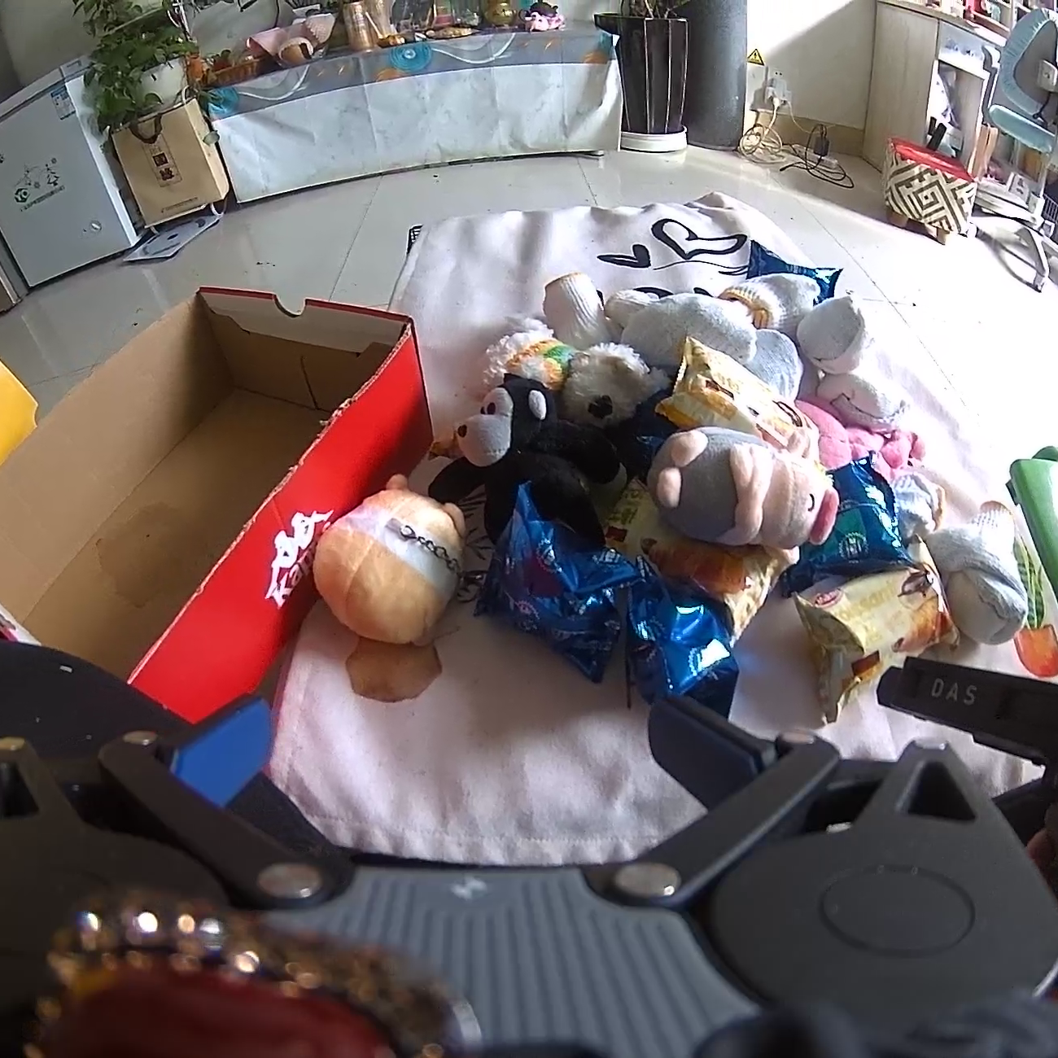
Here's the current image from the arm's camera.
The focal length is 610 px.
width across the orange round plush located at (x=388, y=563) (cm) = 8.4
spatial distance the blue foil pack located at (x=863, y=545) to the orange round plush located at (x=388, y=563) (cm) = 28.7
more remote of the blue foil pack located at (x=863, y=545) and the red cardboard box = red cardboard box
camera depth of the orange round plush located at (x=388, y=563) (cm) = 34.0
